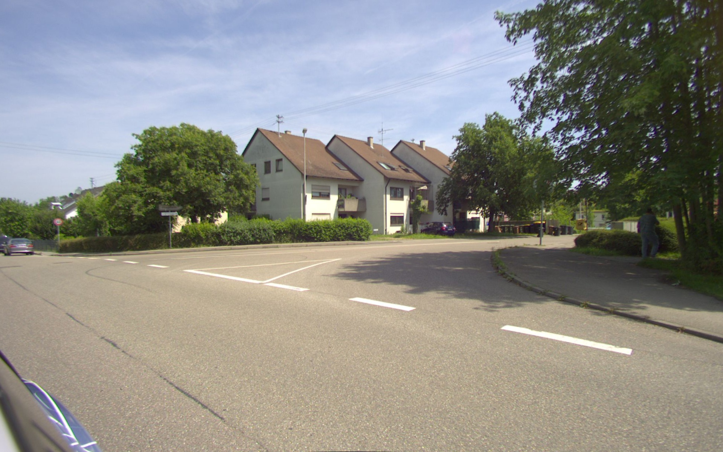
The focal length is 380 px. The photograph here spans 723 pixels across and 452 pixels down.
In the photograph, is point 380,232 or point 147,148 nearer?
point 147,148

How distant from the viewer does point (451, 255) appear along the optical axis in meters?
15.3

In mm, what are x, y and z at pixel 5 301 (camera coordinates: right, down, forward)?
(-7351, 1571, 7887)

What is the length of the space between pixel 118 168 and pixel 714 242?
3475 cm

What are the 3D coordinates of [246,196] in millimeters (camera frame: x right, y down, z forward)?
(-8544, -2155, 29219)

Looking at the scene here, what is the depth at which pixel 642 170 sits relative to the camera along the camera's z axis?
8.62 metres

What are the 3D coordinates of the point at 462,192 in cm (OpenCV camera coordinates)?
(1053, -313, 3707)

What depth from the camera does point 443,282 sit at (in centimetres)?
937

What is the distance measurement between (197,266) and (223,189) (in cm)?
1574

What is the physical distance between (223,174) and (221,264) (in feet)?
66.2

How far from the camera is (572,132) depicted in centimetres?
1194

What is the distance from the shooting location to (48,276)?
12343 mm

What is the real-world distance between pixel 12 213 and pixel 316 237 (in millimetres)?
69702

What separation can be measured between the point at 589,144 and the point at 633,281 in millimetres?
4106

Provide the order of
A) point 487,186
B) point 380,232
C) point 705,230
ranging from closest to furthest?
1. point 705,230
2. point 487,186
3. point 380,232

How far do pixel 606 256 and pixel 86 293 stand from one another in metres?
16.7

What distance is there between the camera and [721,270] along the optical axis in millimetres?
9431

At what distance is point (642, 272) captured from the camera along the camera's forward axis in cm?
1068

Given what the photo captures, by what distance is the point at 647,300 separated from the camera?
706 centimetres

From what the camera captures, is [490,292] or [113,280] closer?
[490,292]

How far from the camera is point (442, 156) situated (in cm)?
5151

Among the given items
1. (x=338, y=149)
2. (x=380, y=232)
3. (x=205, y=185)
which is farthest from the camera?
(x=338, y=149)

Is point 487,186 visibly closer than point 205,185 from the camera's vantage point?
No
